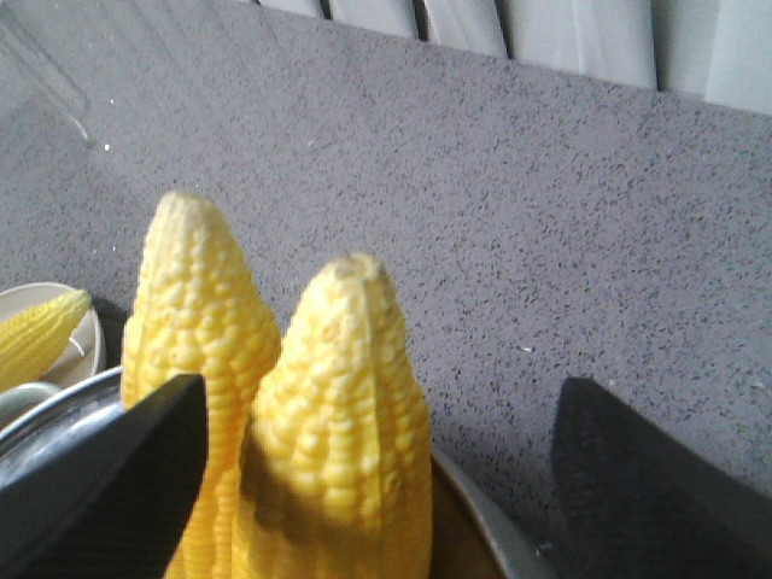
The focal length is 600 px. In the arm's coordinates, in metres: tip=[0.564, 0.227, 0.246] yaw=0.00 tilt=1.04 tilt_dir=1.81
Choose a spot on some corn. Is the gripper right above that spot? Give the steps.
Corn: pixel (335, 493)
Where the gripper would land: (387, 419)
Error right in the image: about -0.009 m
Error up in the image: about -0.015 m
Image right, in the arm's axes = (cos(yaw), sin(yaw)) = (cos(0.00), sin(0.00)) = (1.000, 0.000)
Image up, in the arm's axes = (-sin(yaw), cos(yaw)) = (0.000, 1.000)
Move = error right * image right + error up * image up = -0.009 * (1.000, 0.000) + (-0.015) * (0.000, 1.000) = (-0.009, -0.015) m
New position = tip + move = (0.564, 0.227) + (-0.009, -0.015) = (0.555, 0.212) m
Distance to move = sqrt((-0.009)^2 + (-0.015)^2) = 0.017 m
Lined up (within 0.02 m)? 0.017 < 0.02, so yes
